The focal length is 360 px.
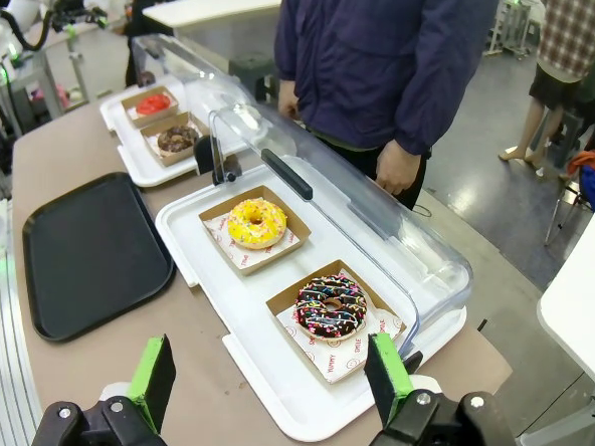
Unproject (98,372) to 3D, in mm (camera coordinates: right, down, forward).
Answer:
(-273, 205, 419)

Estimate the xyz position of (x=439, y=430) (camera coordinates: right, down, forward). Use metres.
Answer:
(0.039, 0.057, 0.083)

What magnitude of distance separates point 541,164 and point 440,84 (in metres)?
1.941

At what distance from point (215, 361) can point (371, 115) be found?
0.549 meters

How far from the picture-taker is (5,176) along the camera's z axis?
1767 millimetres

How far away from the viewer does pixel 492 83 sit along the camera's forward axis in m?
2.911

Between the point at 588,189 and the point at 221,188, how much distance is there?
5.686ft

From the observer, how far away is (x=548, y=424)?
3.148 ft

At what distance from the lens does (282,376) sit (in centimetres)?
42.2

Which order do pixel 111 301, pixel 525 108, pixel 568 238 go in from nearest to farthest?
pixel 111 301 < pixel 568 238 < pixel 525 108

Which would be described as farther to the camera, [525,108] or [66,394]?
[525,108]

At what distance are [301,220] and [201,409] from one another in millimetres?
312

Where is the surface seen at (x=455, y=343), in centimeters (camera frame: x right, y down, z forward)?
(22.2, 16.7, 45.7)

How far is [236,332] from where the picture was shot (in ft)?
1.520

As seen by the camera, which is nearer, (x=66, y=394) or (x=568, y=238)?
(x=66, y=394)

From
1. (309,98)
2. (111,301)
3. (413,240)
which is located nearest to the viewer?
(413,240)

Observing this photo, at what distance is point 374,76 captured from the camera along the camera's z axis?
648mm

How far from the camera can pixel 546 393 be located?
1053 mm

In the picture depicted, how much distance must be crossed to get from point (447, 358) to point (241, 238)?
34.7 centimetres

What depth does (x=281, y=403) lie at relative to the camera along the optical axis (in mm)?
396

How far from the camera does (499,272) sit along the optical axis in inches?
57.34

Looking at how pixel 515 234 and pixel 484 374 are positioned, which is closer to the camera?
pixel 484 374

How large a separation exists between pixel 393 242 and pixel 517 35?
14.294 ft
